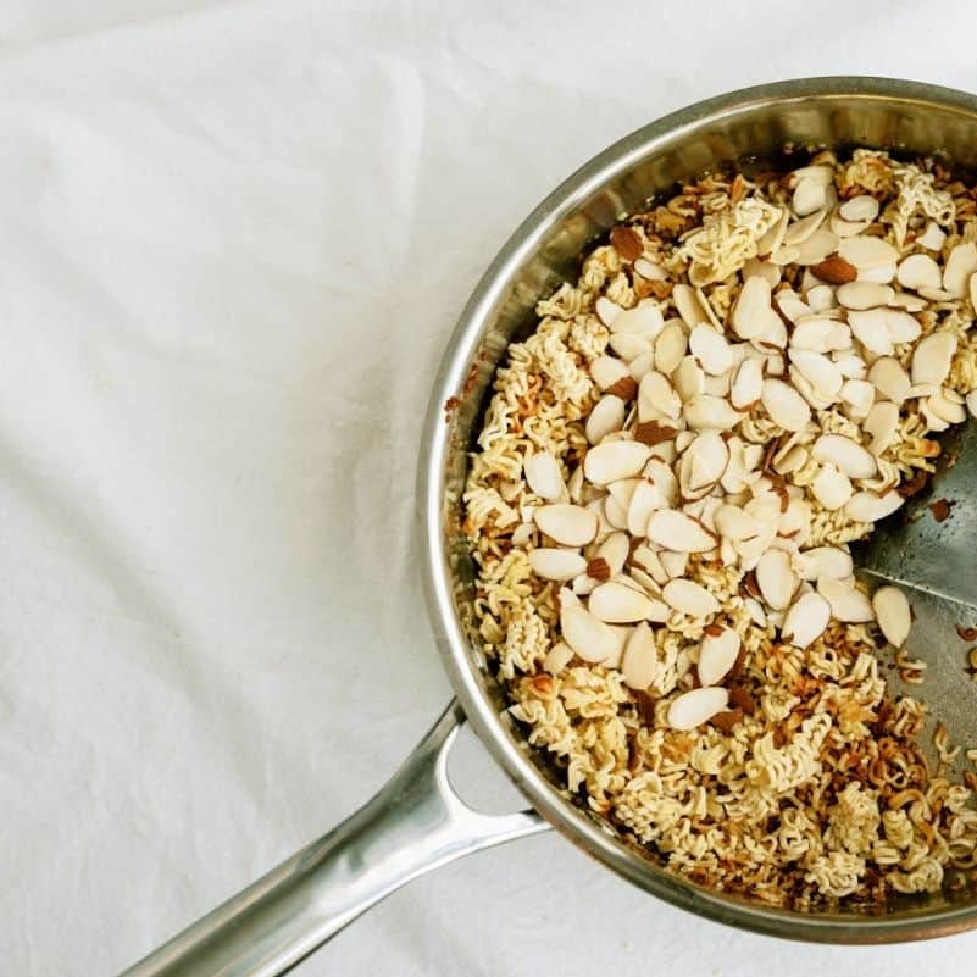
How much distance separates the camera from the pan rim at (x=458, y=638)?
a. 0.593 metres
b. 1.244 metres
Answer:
a
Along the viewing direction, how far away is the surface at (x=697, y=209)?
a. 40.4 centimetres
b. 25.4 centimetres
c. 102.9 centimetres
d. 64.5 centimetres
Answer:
d
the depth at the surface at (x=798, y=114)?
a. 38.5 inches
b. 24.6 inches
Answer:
b
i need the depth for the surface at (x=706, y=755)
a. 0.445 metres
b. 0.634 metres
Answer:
b
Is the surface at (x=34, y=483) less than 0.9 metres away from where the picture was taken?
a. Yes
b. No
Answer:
a
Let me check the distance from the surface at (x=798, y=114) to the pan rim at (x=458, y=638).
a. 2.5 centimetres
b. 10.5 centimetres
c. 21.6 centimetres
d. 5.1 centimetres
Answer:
c
